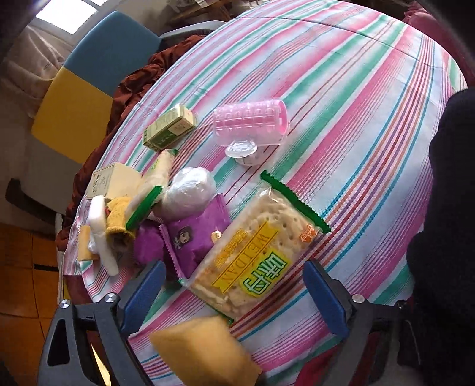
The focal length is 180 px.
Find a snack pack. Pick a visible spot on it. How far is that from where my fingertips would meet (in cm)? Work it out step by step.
Where the fingertips would meet: at (235, 257), depth ≈ 12.9 cm
Snack pack: at (274, 229), depth ≈ 11.3 cm
Forward = object depth - fingertip depth = 11.3 - 12.9 = -1.6 cm
Right of the fingertips ≈ 2.5 cm
Down from the fingertips ≈ -2.2 cm
Straight-line distance = sqrt(forward^2 + right^2 + down^2) = sqrt((-1.6)^2 + 2.5^2 + (-2.2)^2) = 3.7 cm
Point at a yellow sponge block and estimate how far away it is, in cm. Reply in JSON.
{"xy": [200, 349], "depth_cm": 9.5}
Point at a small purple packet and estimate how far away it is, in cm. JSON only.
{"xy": [149, 246], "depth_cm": 15.8}
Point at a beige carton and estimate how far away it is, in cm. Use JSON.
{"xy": [174, 123], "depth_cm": 19.8}
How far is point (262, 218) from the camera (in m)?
0.114
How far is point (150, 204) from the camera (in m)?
0.140
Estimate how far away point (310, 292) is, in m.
0.097
